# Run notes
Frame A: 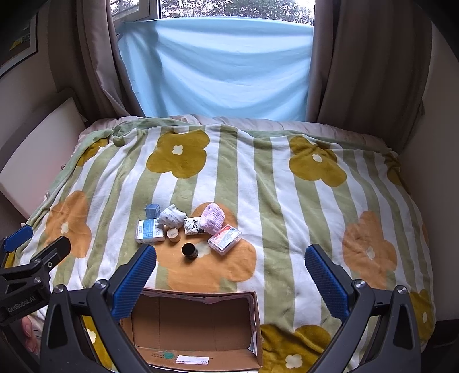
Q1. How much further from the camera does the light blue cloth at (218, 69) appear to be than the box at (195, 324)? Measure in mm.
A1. 484 millimetres

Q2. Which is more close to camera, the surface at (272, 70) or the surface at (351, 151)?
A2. The surface at (351, 151)

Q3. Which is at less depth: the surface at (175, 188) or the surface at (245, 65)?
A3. The surface at (175, 188)

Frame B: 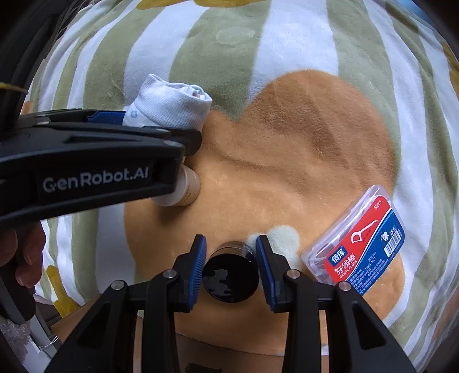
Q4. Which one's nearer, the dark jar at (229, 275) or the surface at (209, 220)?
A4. The dark jar at (229, 275)

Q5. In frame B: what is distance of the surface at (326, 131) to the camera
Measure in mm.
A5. 113 millimetres

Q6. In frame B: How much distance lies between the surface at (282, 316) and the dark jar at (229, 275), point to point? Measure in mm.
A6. 74 millimetres

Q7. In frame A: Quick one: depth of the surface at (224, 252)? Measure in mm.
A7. 412 millimetres

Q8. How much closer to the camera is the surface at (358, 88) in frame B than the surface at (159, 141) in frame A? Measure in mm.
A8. 572 millimetres

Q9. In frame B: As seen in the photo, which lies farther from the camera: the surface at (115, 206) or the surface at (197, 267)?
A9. The surface at (115, 206)

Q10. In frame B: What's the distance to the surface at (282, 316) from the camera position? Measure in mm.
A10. 120 millimetres

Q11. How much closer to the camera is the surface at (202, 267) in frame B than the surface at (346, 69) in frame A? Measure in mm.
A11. 462 millimetres

